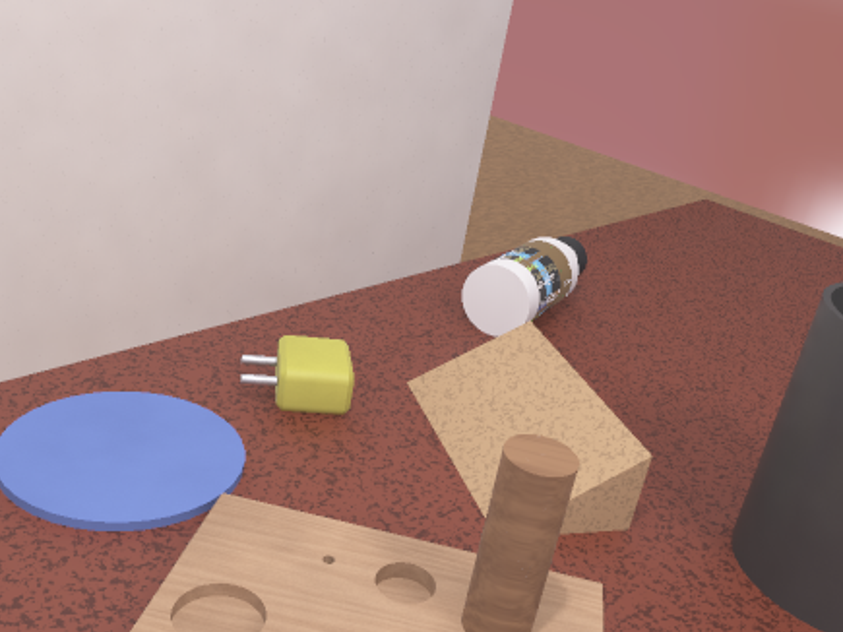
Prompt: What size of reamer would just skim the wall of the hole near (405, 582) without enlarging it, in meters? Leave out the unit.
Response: 0.02

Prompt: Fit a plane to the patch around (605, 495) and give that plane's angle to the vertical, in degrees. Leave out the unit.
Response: 0

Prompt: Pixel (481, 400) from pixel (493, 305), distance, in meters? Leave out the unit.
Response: 0.11

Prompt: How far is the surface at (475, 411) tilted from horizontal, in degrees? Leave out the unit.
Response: 31

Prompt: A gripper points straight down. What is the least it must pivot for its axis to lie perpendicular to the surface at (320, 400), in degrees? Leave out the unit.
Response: 88

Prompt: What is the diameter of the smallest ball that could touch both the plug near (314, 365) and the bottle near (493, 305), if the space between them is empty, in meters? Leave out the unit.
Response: 0.11

